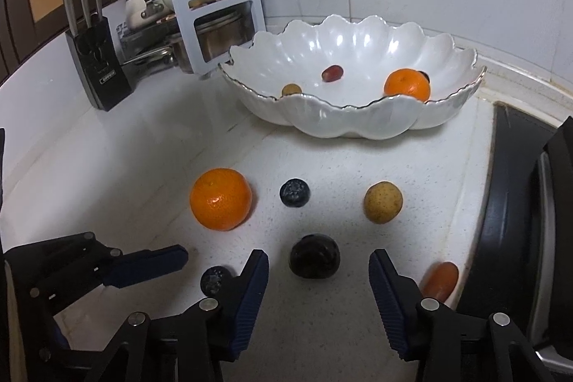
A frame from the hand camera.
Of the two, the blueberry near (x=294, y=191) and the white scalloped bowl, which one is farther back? white scalloped bowl
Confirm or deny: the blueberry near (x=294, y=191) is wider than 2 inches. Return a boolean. False
